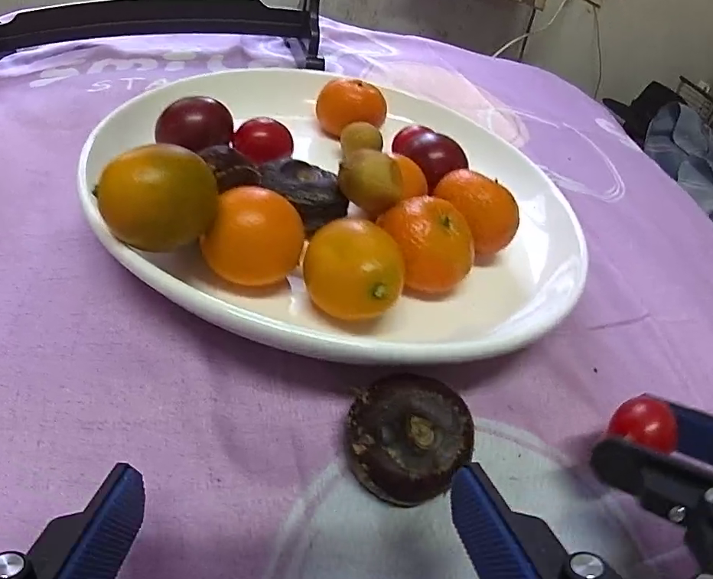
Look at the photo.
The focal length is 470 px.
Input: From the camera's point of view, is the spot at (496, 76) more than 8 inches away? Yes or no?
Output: Yes.
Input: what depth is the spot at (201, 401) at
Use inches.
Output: That's 5.8 inches.
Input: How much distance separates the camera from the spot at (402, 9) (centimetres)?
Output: Around 97.0 centimetres.
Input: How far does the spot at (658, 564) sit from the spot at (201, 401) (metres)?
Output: The distance is about 0.193 metres.
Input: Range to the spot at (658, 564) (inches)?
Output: Its depth is about 5.5 inches.
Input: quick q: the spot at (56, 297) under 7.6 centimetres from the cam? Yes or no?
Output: No.
